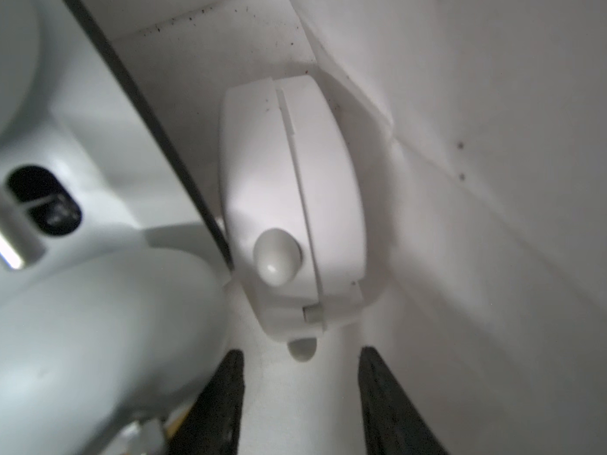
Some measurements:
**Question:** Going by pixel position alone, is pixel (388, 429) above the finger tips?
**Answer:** no

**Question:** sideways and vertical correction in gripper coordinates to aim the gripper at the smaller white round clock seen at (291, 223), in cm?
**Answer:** 0.1 cm to the left, then 3.6 cm up

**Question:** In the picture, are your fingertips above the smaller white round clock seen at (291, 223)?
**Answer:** no

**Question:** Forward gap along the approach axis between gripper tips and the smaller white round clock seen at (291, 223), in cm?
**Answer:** 2.3 cm

